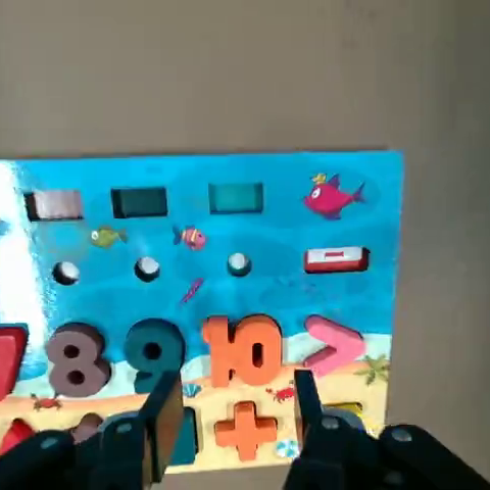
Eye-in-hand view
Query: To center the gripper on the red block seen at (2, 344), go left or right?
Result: left
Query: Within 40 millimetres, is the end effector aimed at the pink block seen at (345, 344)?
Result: no
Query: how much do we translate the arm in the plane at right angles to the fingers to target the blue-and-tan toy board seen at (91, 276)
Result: 75 millimetres left, 36 millimetres up
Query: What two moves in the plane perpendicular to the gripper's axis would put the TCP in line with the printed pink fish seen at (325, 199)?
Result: 39 millimetres right, 73 millimetres up
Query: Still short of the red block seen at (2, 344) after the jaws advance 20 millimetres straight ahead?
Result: yes
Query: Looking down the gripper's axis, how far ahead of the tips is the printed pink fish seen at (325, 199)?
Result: about 44 millimetres
